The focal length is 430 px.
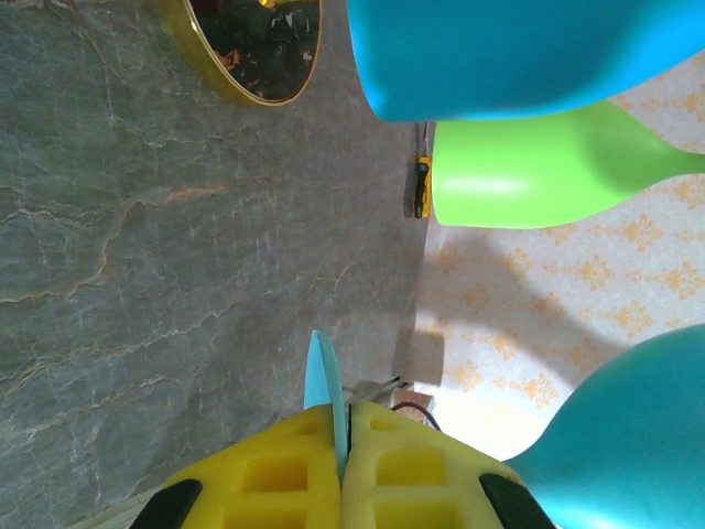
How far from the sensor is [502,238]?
0.790 meters

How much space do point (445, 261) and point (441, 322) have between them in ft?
0.378

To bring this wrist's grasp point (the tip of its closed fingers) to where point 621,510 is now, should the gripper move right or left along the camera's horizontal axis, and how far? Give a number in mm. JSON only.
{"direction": "right", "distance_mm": 62}

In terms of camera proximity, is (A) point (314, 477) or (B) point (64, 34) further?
(B) point (64, 34)

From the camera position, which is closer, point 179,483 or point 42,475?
point 179,483

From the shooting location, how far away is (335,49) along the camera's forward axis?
16.01 inches

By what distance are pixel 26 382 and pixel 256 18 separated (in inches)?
9.31

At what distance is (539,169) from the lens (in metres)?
0.214

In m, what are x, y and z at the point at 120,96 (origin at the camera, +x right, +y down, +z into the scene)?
(-0.113, -0.084, 0.214)

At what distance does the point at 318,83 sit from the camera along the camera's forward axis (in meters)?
0.388

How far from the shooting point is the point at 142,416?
249 millimetres

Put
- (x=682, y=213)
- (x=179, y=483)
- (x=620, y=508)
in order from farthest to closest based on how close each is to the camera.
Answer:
1. (x=682, y=213)
2. (x=620, y=508)
3. (x=179, y=483)

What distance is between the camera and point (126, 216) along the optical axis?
22.4 centimetres

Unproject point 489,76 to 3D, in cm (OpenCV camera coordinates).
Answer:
(4.1, -5.4, 12.3)

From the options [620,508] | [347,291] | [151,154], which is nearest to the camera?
[620,508]

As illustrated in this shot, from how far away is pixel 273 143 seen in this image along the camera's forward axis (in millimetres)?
336

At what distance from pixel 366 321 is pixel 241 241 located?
0.281 m

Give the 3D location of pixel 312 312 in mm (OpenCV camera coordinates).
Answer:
(-34, 46, 425)

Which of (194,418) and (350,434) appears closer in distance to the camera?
(350,434)

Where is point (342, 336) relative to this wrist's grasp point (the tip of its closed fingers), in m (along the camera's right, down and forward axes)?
(-0.007, 0.047, 0.404)

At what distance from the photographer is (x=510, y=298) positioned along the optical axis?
77.6cm

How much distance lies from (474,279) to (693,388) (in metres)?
0.724

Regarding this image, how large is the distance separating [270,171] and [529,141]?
0.194 m

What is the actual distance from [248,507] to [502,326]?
2.556 ft

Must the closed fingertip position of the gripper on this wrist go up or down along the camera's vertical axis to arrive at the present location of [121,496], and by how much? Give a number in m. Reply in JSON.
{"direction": "down", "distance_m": 0.095}

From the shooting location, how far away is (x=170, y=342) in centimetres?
26.2

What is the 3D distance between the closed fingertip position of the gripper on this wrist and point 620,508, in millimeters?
66
